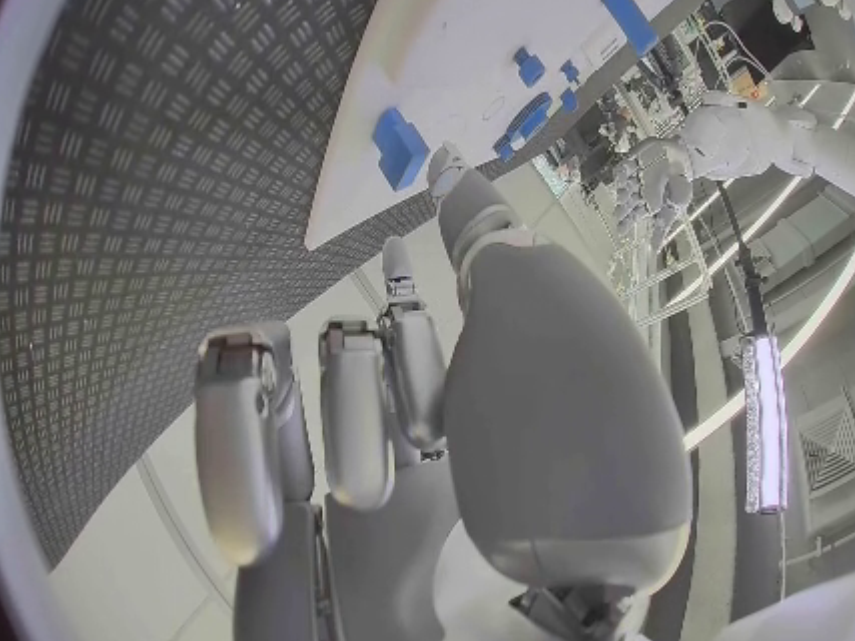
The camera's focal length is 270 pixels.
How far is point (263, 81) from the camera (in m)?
0.061
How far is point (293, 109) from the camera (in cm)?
8.0
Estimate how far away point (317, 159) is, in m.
0.115
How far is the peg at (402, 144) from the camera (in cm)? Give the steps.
True size ≈ 2.2 cm
Edge pixels: (378, 159), (420, 134)
Size in pixels = √((420 − 378)² + (159 − 134)²) = 49 px
Distance = focal length × true size ÷ size in pixels = 270 × 2.2 ÷ 49 = 12.1 cm
